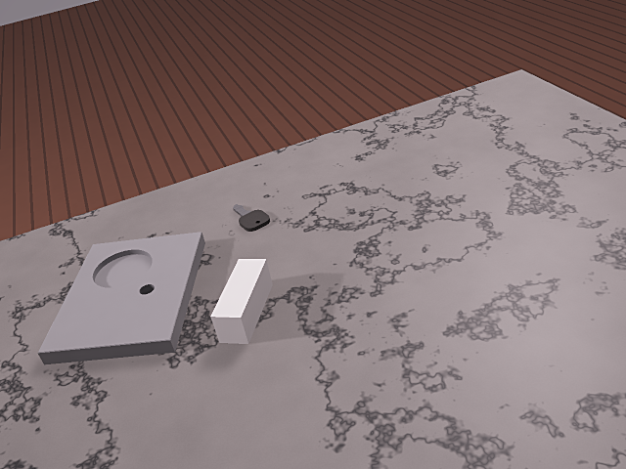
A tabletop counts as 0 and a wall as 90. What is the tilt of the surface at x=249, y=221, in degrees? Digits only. 0
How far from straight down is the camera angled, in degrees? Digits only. 55
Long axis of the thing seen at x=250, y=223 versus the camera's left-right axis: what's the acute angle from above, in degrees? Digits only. 56
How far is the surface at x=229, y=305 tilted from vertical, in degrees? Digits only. 90
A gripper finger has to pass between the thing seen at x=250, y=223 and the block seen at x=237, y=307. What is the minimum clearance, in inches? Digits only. 3
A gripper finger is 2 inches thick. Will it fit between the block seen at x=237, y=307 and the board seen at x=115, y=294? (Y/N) N
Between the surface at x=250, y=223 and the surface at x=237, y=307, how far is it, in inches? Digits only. 5
